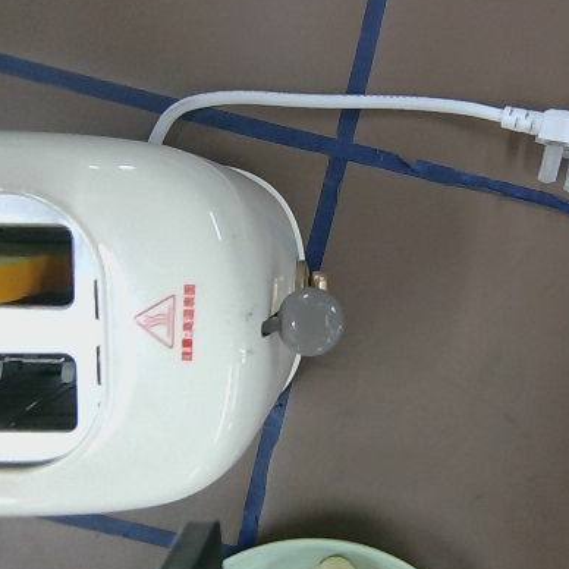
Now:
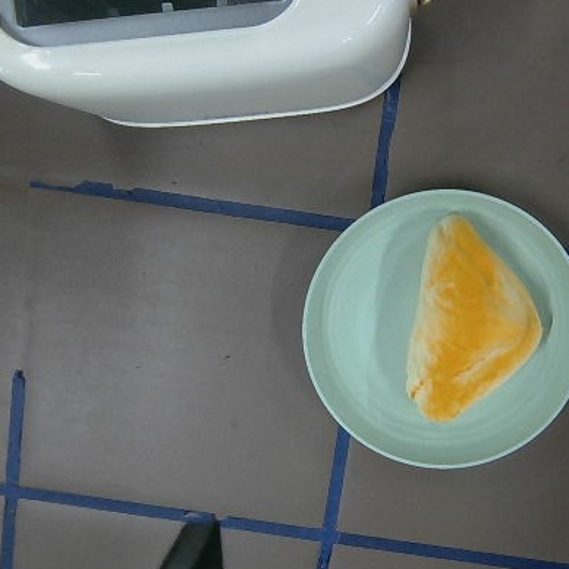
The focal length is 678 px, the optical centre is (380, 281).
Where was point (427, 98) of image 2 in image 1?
[322, 408]
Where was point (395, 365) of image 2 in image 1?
out of view
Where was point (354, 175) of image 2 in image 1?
[223, 490]
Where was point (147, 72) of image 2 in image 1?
out of view
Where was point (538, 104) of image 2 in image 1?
[458, 428]
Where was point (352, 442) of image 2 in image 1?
out of view
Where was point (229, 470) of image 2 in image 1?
out of view
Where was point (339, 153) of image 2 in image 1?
hidden
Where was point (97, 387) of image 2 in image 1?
out of view
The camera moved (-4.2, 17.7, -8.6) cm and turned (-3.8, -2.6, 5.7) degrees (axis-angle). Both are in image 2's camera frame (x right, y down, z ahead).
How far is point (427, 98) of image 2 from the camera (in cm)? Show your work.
Match in image 1: (322, 408)
Lens distortion: small
Corrected for the turn = (322, 408) rotated by (3.8, 2.6, -5.7) degrees = (364, 365)
Parallax in y = 365 - 98 = 267 px
Pixels from centre = 365 - 281 = 84 px
Depth = (focal length × move down - pixels from centre × move ahead) / parallax = (678 × 17.7 - 84 × (-8.6)) / 267 = (12000.6 - (-722.4)) / 267 = 12723 / 267 = 47.7 cm
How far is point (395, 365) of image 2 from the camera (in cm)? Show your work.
Match in image 1: out of view, so can't triangulate
Estimated depth ≈ 49.7 cm
